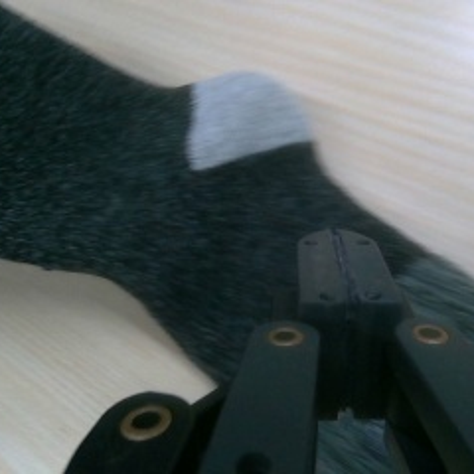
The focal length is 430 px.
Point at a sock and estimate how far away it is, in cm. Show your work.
Position in the image: (129, 176)
Edge pixels: (164, 327), (273, 84)
Apparent size = √((273 − 164)² + (327 − 84)²) = 266 px
Real size ≈ 11.7 cm
Depth = focal length × real size ÷ apparent size = 430 × 11.7 ÷ 266 = 18.9 cm
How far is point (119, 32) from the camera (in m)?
0.252
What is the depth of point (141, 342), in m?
0.181
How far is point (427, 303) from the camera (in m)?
0.162
